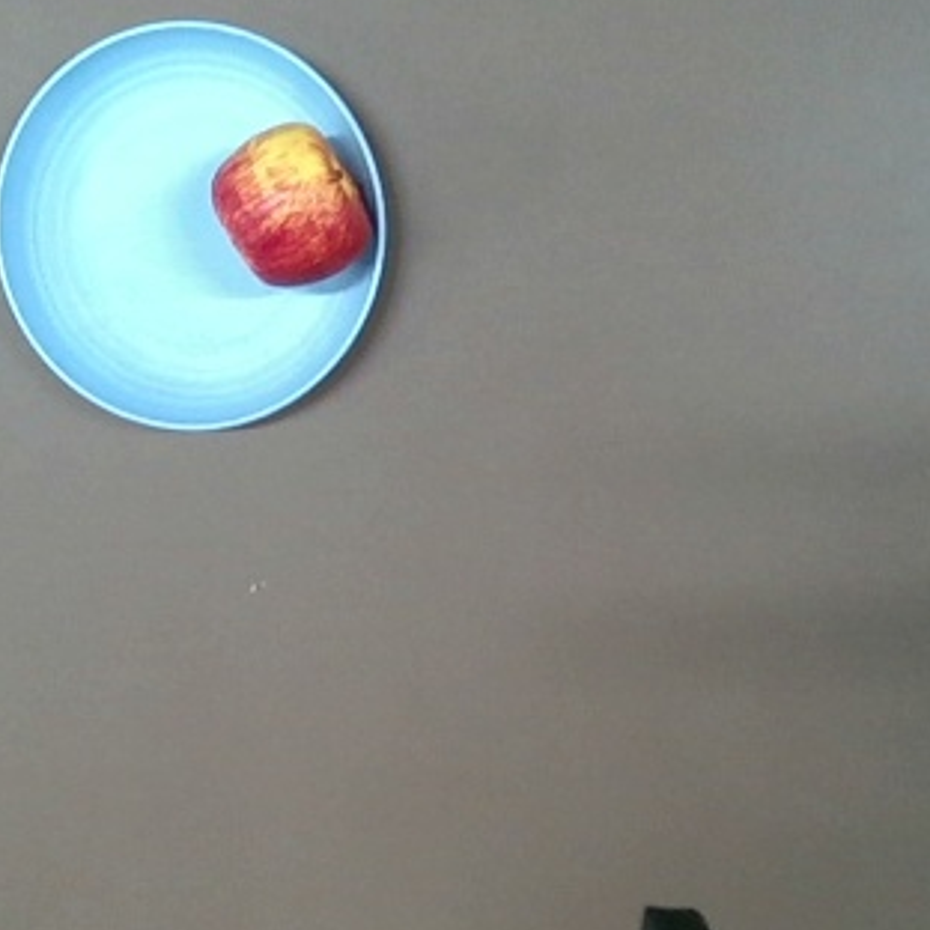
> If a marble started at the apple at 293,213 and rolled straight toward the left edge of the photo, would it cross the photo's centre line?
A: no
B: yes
A
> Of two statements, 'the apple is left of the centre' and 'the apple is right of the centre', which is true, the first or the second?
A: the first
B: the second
A
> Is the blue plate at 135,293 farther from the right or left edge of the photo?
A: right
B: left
A
